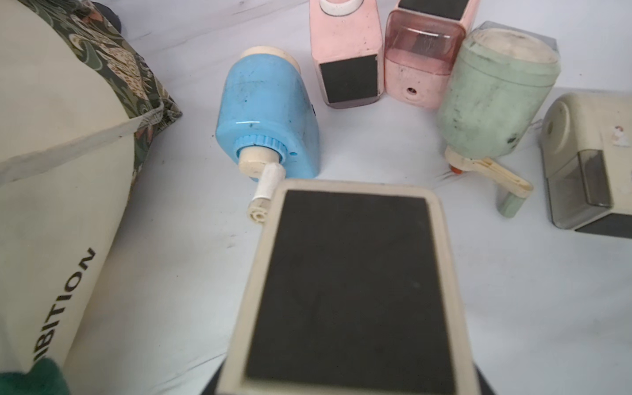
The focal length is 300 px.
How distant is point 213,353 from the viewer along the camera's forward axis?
22.1 centimetres

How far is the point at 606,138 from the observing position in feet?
0.528

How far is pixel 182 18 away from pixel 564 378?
1.513 ft

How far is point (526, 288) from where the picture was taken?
7.45 inches

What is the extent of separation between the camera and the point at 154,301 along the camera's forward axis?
0.243 metres

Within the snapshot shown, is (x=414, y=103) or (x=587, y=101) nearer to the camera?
(x=587, y=101)

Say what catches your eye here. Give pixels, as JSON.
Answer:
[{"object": "cream sharpener", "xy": [353, 291]}]

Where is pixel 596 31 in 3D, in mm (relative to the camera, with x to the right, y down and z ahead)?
(249, -136, 233)

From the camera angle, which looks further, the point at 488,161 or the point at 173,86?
the point at 173,86

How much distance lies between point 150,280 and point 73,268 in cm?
5.6

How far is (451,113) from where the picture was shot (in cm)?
18.1

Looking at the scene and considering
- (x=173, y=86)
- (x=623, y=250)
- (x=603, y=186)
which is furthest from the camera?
(x=173, y=86)

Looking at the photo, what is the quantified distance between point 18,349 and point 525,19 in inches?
16.56

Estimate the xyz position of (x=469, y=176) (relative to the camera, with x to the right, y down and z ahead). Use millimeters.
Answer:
(117, -16, 218)

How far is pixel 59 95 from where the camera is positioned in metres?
0.186

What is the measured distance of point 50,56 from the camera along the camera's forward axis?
19.2 cm

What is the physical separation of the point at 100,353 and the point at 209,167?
14.8 cm

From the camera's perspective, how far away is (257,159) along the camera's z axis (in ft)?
0.608
